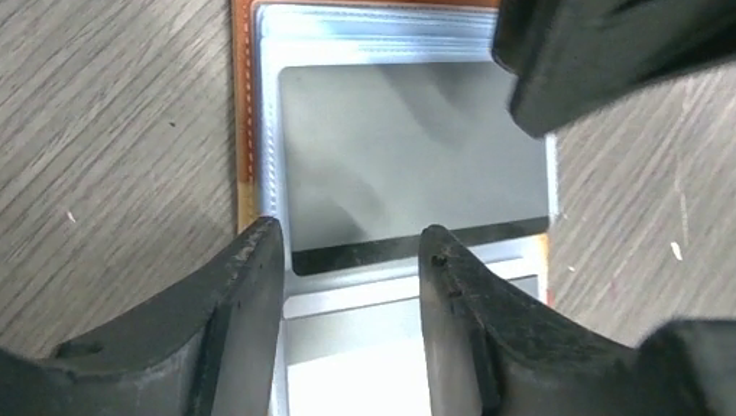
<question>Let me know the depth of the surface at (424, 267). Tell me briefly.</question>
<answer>I'd say 13.7 cm.</answer>
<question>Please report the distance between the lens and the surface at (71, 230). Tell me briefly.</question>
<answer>The depth is 15.1 cm.</answer>
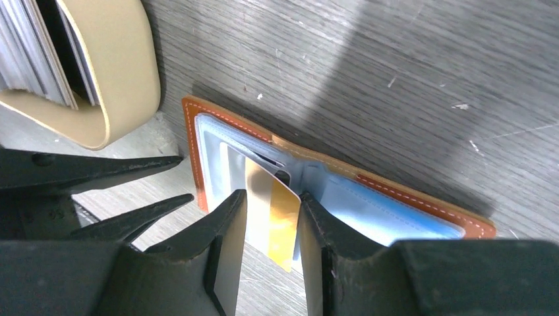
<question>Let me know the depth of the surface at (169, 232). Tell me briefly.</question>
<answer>I'd say 28.8 cm.</answer>
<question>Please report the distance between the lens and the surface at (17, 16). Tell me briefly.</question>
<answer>The depth is 15.9 cm.</answer>
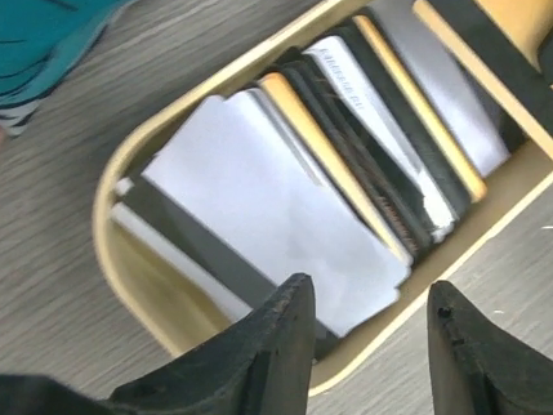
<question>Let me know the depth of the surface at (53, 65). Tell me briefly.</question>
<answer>I'd say 15.5 cm.</answer>
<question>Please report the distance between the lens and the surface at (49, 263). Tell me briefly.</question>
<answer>The depth is 20.7 cm.</answer>
